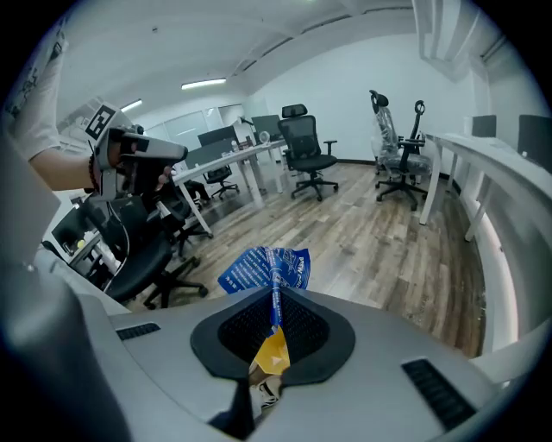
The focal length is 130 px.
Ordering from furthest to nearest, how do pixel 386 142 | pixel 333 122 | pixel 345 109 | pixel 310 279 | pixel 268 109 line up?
1. pixel 268 109
2. pixel 333 122
3. pixel 345 109
4. pixel 386 142
5. pixel 310 279

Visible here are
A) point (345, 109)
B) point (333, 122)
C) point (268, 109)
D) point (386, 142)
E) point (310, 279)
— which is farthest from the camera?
point (268, 109)

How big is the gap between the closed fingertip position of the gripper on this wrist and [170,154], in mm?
223

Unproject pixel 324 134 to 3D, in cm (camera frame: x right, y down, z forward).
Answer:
(111.4, -203.6, 254.1)

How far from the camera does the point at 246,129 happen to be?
394.5cm

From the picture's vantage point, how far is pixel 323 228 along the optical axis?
1103mm

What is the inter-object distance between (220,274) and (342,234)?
1.036m

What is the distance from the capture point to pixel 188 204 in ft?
3.894

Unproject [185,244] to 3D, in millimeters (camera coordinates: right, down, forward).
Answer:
(-1154, 270, 1459)

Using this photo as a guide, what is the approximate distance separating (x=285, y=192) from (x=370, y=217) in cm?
122.0

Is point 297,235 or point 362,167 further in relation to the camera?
point 362,167

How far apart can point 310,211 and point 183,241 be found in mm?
1487

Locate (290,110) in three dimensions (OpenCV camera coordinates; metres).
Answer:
(0.189, -1.489, 1.394)

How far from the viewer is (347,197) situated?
1431 millimetres

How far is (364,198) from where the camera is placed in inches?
51.82

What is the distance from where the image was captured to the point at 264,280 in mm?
116

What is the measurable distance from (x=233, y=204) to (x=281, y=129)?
1352 mm

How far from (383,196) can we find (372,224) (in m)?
0.605

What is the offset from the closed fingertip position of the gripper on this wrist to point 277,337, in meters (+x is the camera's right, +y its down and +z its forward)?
(0.013, 0.438, 0.349)

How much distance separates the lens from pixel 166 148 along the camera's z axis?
0.478 feet

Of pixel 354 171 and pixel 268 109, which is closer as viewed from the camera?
pixel 354 171

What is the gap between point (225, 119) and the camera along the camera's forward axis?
3366 millimetres

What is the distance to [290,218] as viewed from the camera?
4.446 ft

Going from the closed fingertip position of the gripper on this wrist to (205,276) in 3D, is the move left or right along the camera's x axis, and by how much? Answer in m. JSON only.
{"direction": "left", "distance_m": 0.576}

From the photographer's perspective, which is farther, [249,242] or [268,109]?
[268,109]

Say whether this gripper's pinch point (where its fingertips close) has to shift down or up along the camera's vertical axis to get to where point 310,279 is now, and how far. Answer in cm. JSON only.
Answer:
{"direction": "down", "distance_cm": 29.2}

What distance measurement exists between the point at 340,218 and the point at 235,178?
3.531m
